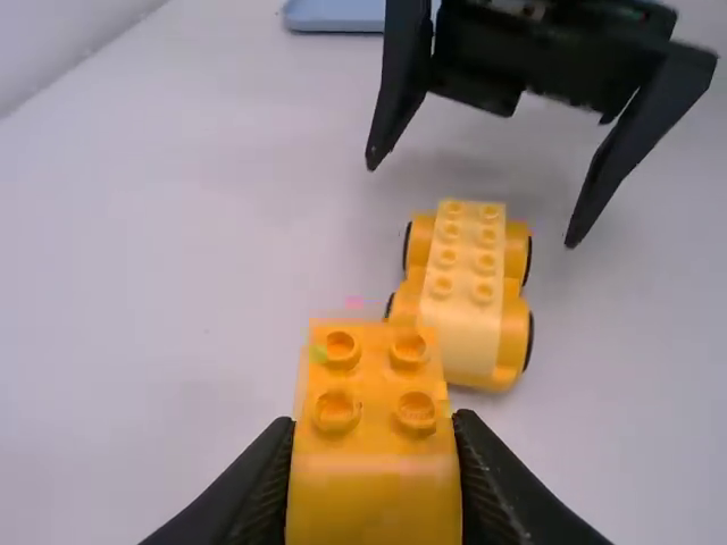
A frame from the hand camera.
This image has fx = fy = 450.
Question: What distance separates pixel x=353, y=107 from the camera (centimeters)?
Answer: ~35.7 centimeters.

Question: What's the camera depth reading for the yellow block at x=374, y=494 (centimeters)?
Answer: ~8.0 centimeters.

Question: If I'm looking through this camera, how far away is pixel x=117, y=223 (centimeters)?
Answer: ~27.6 centimeters.

